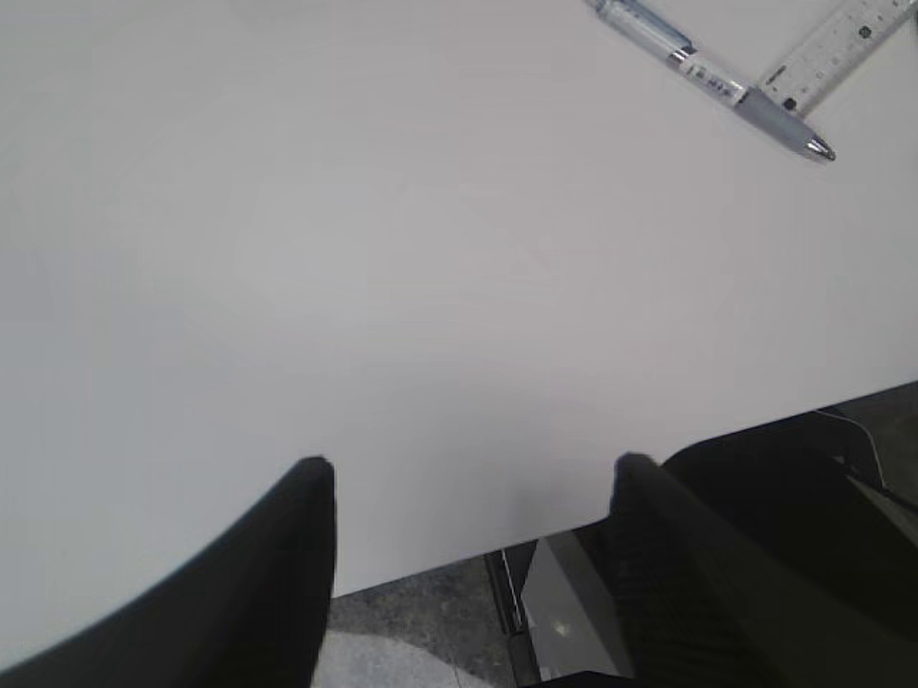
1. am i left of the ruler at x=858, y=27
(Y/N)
Y.
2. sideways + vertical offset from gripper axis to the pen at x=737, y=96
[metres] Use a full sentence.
In the gripper's frame, pointing the fingers straight at the pen at x=737, y=96 calls for a shift of 0.132 metres right and 0.051 metres up.
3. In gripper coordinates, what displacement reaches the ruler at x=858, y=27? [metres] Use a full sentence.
Using the gripper's own axes, the move from the fingertips to the ruler at x=858, y=27 is 0.194 metres right, 0.082 metres up and 0.283 metres forward.
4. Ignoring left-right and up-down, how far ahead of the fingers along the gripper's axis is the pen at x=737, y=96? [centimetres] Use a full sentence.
In the gripper's forward direction, the gap from the tips to the pen at x=737, y=96 measures 26.5 centimetres.
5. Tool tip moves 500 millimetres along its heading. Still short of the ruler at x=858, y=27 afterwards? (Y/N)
N.
